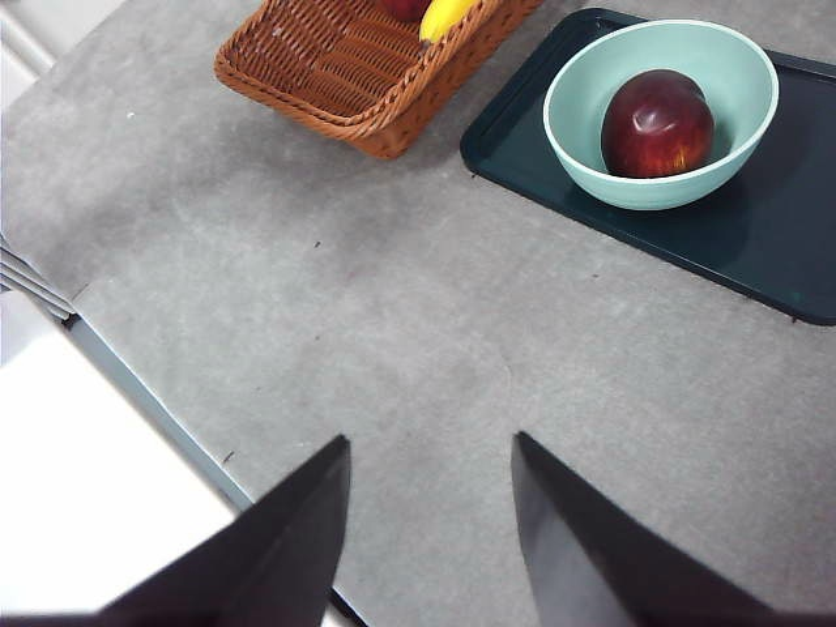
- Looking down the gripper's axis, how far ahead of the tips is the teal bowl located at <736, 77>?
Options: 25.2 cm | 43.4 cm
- 25.2 cm
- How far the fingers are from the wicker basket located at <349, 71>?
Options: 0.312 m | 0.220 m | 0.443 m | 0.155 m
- 0.443 m
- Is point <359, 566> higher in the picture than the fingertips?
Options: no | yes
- no
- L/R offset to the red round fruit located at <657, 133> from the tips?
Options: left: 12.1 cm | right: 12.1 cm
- right: 12.1 cm
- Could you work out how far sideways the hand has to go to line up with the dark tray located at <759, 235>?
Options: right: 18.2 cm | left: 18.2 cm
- right: 18.2 cm
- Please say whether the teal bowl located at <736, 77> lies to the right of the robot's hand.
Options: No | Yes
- Yes
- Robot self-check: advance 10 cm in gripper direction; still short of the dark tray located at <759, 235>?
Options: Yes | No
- Yes
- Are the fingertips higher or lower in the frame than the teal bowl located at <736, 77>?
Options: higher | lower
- lower
